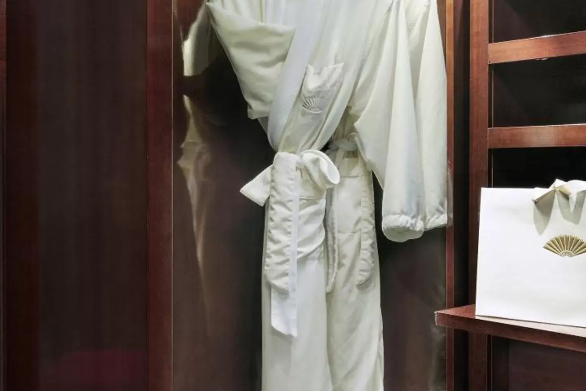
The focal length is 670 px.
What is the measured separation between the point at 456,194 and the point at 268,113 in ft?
1.90

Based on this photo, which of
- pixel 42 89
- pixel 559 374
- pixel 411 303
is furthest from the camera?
pixel 411 303

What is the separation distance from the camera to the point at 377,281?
193 centimetres

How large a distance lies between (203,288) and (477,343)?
0.77 m

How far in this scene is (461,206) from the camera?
6.24 ft

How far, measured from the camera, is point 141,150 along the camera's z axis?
4.67 ft

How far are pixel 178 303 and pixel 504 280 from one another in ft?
2.84

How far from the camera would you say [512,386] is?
1.79m

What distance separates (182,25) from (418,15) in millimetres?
668

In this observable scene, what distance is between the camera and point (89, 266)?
1.45 metres

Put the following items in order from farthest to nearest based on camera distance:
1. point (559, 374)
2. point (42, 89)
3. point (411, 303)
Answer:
point (411, 303) > point (559, 374) > point (42, 89)

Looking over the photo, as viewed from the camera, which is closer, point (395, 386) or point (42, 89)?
point (42, 89)

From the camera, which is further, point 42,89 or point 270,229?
point 270,229

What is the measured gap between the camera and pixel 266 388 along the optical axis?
5.92ft

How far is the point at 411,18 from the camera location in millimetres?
1898

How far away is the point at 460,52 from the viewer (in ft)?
6.22

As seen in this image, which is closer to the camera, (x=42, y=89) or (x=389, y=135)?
(x=42, y=89)

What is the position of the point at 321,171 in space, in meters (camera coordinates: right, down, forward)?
(0.07, -0.06, 1.74)

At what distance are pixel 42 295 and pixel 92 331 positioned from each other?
0.44 ft

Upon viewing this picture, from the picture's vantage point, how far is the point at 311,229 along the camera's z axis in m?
1.76

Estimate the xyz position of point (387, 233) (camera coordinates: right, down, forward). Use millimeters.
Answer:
(253, 101, 1815)

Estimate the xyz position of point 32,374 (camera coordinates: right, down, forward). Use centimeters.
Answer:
(-56, 38, 141)

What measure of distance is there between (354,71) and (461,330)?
0.76 meters
